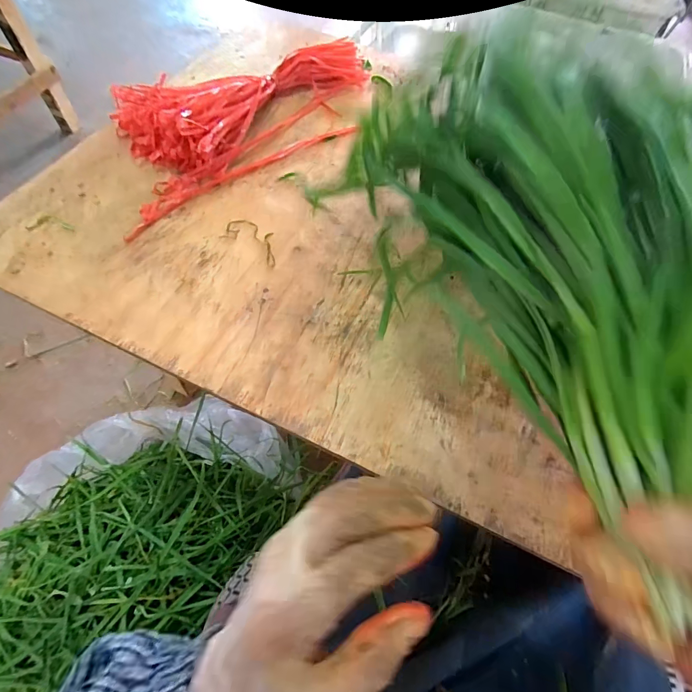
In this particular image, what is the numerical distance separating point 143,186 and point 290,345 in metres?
0.273

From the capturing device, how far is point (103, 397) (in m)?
0.825

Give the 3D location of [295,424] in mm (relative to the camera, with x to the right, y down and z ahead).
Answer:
(-42, 65, 313)

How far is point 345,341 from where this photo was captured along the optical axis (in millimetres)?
353

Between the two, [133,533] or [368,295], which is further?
[133,533]

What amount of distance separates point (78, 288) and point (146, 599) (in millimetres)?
421

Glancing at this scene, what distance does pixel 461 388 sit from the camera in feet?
1.107

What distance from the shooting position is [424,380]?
13.33 inches

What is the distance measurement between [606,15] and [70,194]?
1.592 m

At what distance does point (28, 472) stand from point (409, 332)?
0.655 m

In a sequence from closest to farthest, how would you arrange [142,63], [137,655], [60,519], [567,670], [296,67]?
[137,655]
[567,670]
[296,67]
[60,519]
[142,63]

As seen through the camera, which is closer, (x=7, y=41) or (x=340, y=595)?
(x=340, y=595)

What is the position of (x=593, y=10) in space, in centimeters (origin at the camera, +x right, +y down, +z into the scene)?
(77.2, -104.5, 118.4)

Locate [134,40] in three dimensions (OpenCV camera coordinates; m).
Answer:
(-0.885, -1.276, 1.590)

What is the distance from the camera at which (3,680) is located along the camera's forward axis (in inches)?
19.29

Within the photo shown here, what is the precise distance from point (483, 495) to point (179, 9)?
234.6 centimetres

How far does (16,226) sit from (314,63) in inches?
16.62

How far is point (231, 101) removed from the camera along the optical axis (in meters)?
0.467

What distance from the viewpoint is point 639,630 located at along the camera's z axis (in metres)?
0.139

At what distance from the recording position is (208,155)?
433mm

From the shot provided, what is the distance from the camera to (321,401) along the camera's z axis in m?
0.324

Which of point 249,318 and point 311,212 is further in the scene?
point 311,212

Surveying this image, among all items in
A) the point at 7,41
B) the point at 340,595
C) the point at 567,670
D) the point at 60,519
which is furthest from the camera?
the point at 7,41
